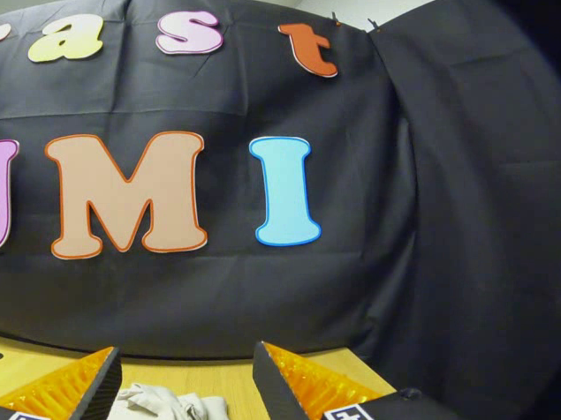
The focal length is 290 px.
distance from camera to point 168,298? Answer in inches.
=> Approx. 22.9 inches
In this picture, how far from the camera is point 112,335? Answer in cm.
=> Approx. 54.3 centimeters
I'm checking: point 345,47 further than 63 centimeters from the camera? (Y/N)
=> Y
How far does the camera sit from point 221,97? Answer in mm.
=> Approx. 665 millimeters
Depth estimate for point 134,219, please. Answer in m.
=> Approx. 0.560 meters
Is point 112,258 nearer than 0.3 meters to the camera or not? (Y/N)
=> N
